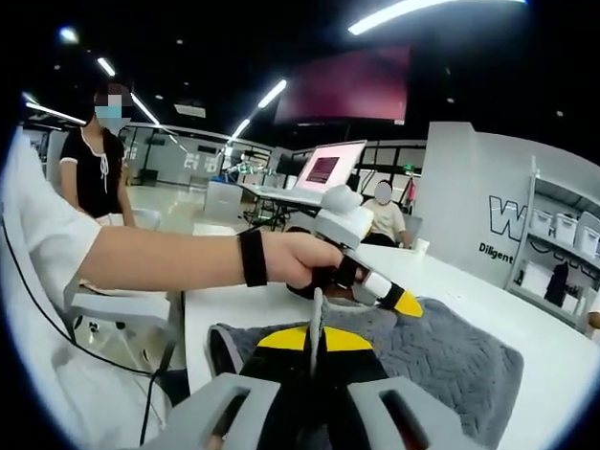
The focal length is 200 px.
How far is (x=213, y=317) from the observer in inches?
7.43

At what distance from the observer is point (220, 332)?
132 millimetres

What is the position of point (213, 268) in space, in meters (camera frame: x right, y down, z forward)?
(-0.092, 0.045, 0.197)

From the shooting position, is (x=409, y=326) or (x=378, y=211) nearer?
(x=409, y=326)

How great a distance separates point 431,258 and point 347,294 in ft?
2.888

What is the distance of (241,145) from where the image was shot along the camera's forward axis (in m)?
5.373

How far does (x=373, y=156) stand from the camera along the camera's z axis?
419.2 centimetres

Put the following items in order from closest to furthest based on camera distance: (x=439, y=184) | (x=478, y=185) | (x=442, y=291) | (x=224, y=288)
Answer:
(x=224, y=288)
(x=442, y=291)
(x=478, y=185)
(x=439, y=184)

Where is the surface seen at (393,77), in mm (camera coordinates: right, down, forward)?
(292, -485, 471)

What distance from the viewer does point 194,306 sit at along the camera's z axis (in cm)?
19.5

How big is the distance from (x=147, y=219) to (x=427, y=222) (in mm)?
2917

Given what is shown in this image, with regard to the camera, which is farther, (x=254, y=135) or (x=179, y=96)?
(x=254, y=135)

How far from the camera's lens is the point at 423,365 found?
0.446ft

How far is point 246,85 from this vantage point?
3.071m

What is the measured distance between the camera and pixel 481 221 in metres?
1.765

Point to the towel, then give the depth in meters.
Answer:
(442, 346), 0.165 meters

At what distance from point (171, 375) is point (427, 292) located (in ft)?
1.865

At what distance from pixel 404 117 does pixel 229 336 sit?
62.7 centimetres

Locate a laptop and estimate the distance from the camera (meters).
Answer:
(327,168), 0.727 meters
